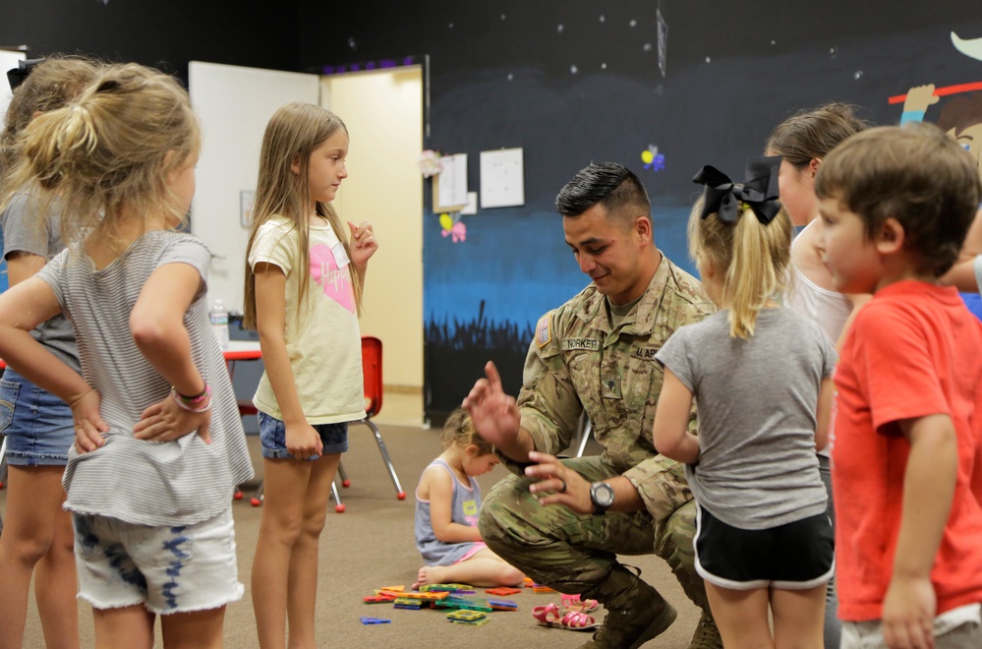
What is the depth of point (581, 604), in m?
3.035
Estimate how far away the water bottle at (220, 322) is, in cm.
506.1
